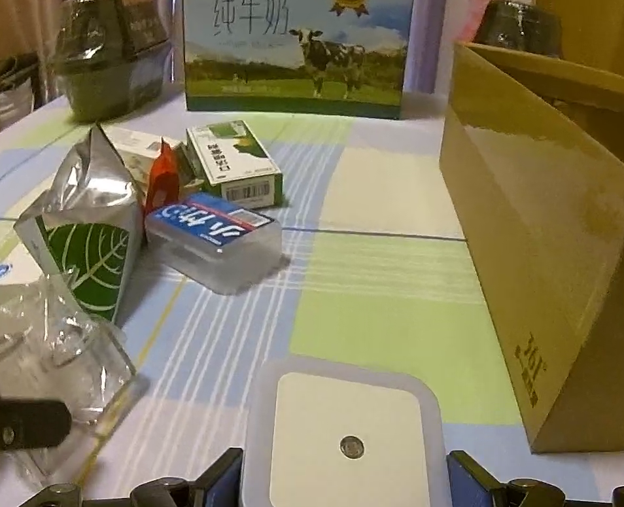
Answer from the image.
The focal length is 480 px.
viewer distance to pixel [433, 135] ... 55.4 cm
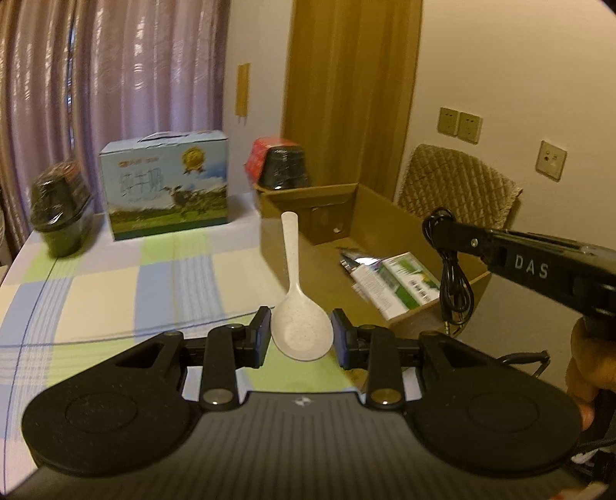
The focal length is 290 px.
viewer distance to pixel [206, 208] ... 60.4 cm
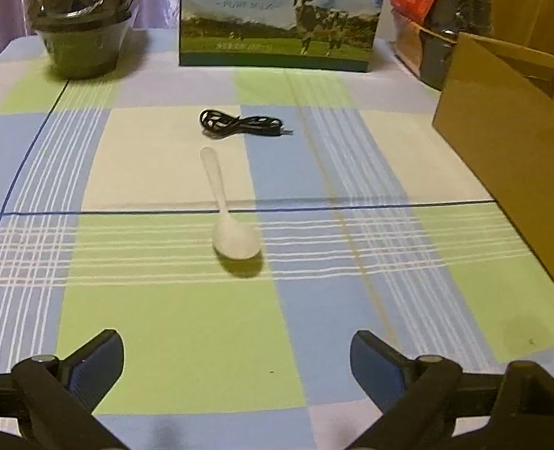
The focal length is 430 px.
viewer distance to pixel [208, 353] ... 24.9 cm
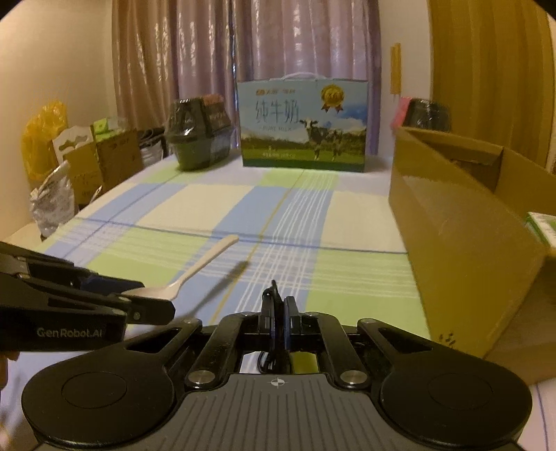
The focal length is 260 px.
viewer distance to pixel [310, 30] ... 106.0 cm
